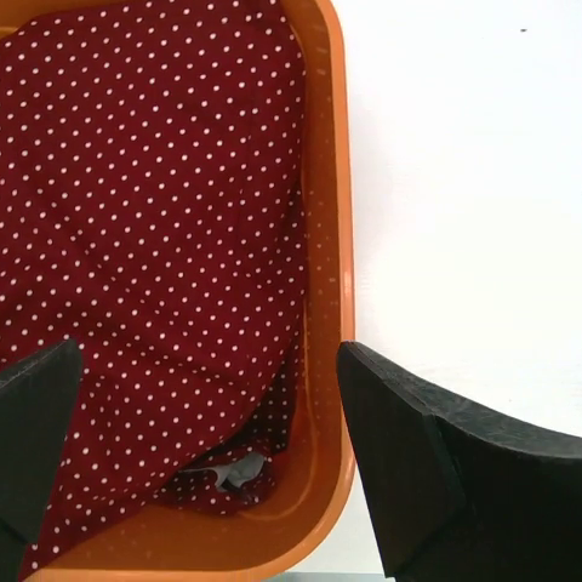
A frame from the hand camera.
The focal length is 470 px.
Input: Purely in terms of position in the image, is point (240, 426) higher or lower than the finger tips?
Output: lower
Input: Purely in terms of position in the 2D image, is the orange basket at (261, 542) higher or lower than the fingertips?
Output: lower
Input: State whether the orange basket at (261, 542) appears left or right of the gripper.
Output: right
